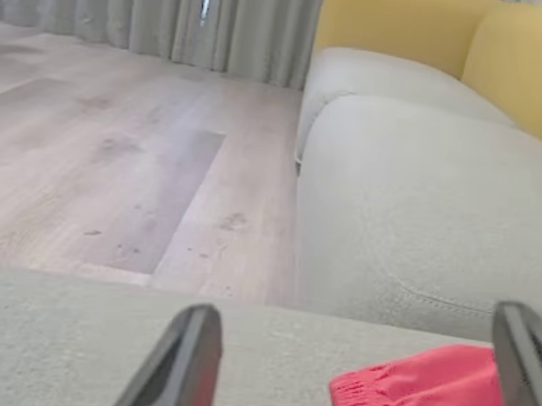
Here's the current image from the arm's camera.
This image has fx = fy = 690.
range offset the point at (81, 14) behind the point at (507, 132) (metres) ... 2.2
range offset the point at (191, 97) behind the point at (132, 210) (metres) ... 1.3
range offset the point at (98, 77) behind the point at (18, 213) (metres) ... 1.5
estimated depth of the point at (38, 88) (metres) ... 2.5
true distance the point at (132, 210) to the point at (81, 14) (metres) ... 2.4
